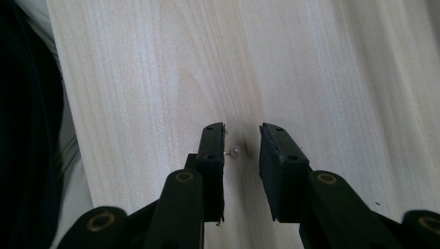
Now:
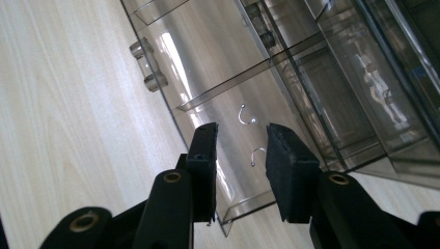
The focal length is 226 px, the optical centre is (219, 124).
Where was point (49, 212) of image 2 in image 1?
[150, 143]
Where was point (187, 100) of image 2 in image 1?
out of view
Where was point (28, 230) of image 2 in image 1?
[116, 165]
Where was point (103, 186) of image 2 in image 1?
[241, 117]
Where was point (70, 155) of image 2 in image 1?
[191, 61]
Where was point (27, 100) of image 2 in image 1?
out of view
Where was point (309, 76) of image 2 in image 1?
out of view
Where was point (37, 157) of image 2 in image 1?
[139, 57]
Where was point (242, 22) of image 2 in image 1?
out of view
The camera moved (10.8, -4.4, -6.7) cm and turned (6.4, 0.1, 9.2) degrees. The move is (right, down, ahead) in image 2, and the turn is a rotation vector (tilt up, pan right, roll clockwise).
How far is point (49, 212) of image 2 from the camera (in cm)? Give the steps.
In image 1: (150, 143)
Lens distortion: small
With the camera's turn undone = (150, 143) rotated by (-6.4, -0.1, -9.2) degrees = (154, 180)
Disparity in x = 154 - 49 = 105 px
Pixels from centre = 154 - 219 = -65 px
Depth = (focal length * move right - pixels from centre * move ahead) / disparity = (226 * 10.8 - (-65) * (-6.7)) / 105 = (2440.8 - 435.5) / 105 = 2005.3 / 105 = 19.1 cm
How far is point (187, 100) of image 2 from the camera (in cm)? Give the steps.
In image 1: out of view, so can't triangulate
Depth by eye: about 18.7 cm
